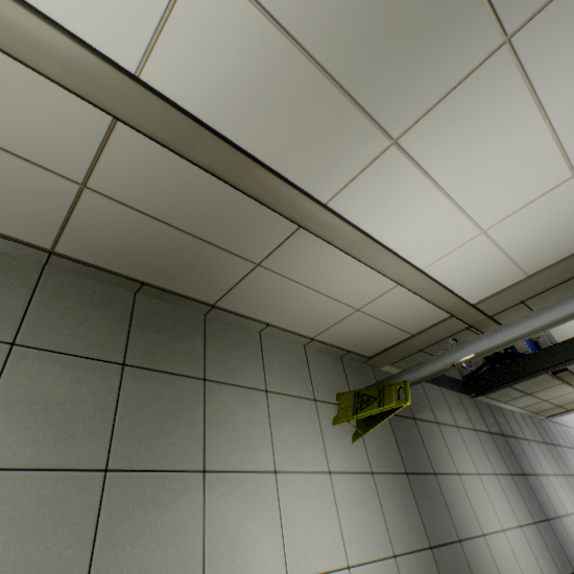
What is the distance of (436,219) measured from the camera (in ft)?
6.47

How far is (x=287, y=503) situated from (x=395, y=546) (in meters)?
1.01

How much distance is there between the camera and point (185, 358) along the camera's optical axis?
6.75 feet

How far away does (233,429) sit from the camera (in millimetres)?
2034

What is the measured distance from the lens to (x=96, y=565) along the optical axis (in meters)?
1.30

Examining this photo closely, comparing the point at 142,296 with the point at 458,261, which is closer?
the point at 142,296

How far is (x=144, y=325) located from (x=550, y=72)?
2.30 metres

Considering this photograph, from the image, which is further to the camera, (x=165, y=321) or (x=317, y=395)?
(x=317, y=395)

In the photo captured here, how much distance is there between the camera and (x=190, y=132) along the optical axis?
4.21ft

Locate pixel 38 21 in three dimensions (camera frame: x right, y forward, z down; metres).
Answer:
(-0.75, 0.94, -0.80)

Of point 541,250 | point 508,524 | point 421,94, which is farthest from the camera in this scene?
point 508,524

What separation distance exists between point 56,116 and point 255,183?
81 cm

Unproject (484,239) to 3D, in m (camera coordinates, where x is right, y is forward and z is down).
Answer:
(1.26, 2.19, -0.31)

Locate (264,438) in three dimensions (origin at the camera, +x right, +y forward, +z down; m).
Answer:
(-0.15, 2.16, 0.96)

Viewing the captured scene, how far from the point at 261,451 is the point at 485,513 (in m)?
2.89

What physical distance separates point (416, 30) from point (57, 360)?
204 cm

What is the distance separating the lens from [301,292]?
92.8 inches

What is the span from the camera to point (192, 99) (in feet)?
4.05

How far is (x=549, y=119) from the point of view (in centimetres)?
156

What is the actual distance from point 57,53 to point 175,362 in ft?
5.10

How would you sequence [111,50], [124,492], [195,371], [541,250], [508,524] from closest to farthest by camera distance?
1. [111,50]
2. [124,492]
3. [195,371]
4. [541,250]
5. [508,524]

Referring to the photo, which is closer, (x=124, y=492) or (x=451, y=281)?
(x=124, y=492)

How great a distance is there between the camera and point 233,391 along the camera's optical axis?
2.18m
